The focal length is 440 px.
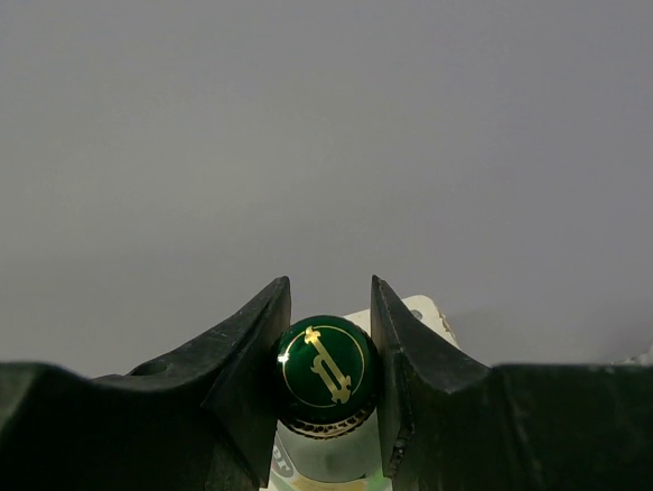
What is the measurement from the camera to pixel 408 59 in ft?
1.037

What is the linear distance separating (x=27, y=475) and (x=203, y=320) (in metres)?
0.437

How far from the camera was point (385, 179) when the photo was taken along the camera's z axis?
37.9 cm

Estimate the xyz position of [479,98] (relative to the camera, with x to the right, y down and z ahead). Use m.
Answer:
(0.123, -0.118, 0.344)

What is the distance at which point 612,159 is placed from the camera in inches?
15.87

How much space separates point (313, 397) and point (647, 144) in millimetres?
443

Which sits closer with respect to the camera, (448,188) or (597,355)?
(448,188)

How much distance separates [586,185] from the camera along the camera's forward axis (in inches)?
16.48

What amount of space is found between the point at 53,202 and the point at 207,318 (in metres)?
0.177

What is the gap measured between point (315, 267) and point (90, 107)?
229mm

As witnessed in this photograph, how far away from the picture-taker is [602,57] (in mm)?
336

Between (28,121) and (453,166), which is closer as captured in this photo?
(28,121)

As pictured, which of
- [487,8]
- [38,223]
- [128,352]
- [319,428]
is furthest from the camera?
[128,352]

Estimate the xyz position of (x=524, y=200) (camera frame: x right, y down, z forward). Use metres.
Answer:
(0.193, -0.044, 0.418)

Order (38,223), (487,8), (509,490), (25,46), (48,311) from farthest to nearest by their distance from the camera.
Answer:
(48,311), (38,223), (487,8), (25,46), (509,490)

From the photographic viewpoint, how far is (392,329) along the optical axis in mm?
98

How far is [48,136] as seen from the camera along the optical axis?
12.31 inches

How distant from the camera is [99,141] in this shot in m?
0.320

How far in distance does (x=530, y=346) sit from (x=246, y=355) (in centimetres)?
58.7

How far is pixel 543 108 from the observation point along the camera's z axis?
35.7 centimetres

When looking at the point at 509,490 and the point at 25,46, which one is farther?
the point at 25,46

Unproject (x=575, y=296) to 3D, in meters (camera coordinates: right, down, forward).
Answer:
(0.306, 0.063, 0.528)

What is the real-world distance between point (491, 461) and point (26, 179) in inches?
15.18
